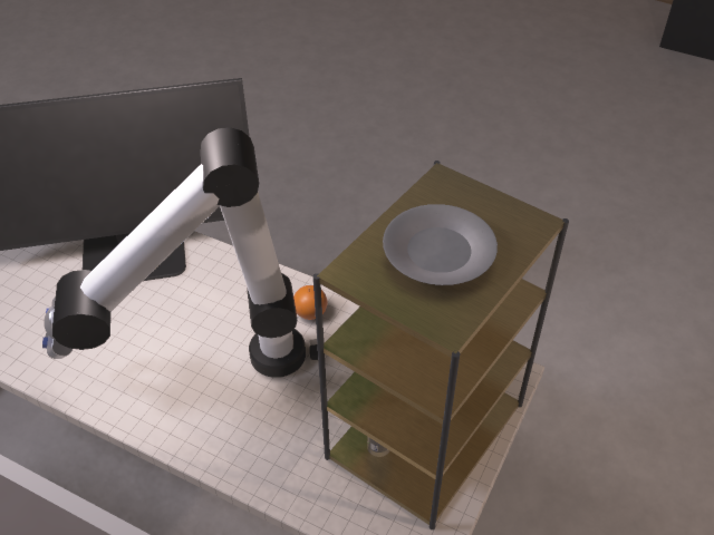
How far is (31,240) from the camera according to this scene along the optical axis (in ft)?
5.65

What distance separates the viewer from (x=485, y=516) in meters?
2.06

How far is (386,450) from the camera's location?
1443mm

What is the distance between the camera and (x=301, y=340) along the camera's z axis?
5.261ft

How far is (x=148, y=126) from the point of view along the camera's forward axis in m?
1.58

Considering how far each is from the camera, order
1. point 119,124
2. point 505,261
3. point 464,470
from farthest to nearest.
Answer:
point 119,124 > point 464,470 > point 505,261

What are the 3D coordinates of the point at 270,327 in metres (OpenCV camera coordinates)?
(-0.157, 0.109, 1.483)

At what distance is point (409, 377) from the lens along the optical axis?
3.898ft

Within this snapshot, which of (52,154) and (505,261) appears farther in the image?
(52,154)

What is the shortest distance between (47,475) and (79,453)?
95 millimetres

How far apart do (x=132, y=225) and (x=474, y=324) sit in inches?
37.50

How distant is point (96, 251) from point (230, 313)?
35.8 cm

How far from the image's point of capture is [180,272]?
5.799 feet

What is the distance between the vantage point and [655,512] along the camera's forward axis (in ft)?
6.77

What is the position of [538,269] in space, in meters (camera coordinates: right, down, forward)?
(0.593, 0.006, 2.649)

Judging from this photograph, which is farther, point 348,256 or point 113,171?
point 113,171

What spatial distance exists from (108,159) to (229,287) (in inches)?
14.15
